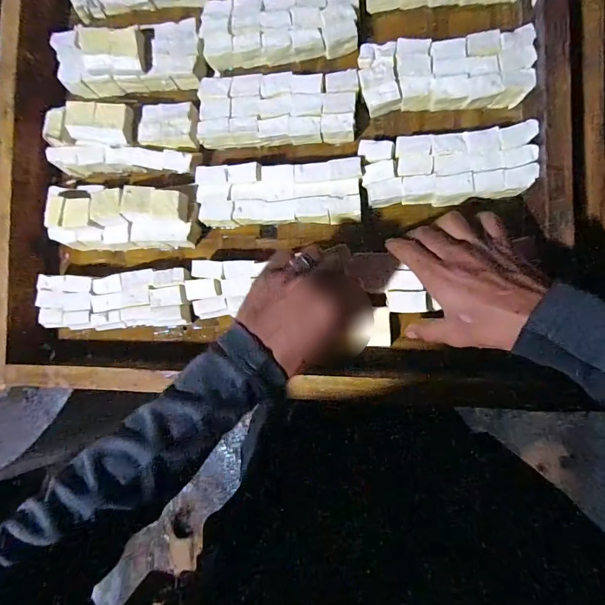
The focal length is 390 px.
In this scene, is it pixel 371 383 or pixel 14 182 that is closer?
pixel 371 383

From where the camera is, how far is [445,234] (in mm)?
336

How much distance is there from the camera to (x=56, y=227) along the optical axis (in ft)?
1.42

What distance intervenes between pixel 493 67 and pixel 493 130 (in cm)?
6.4

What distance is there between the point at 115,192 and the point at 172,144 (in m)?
0.08

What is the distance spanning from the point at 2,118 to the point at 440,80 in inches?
18.82

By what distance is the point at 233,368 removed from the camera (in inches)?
11.40

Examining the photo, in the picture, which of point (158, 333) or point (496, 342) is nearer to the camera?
point (496, 342)

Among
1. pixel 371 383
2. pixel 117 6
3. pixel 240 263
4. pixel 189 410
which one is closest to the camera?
pixel 189 410

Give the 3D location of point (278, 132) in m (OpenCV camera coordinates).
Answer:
(-0.025, -0.180, 0.405)

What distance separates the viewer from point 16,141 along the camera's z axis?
44.1cm

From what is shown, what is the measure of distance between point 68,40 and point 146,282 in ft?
1.00

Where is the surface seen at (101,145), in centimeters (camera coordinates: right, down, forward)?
(-22.5, -17.6, 43.1)

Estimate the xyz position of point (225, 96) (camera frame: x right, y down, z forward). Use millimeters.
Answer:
(-83, -224, 416)

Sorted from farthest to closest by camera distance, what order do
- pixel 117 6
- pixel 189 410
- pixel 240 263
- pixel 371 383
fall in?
pixel 117 6, pixel 240 263, pixel 371 383, pixel 189 410

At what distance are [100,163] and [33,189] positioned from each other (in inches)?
3.64

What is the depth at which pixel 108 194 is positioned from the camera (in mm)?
414

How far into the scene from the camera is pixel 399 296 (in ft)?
1.25

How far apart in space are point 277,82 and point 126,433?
1.199 ft

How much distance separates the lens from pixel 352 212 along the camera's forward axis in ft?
1.30

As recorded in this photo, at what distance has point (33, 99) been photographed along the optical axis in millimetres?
455

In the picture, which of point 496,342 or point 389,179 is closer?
point 496,342

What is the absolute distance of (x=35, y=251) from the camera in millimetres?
463
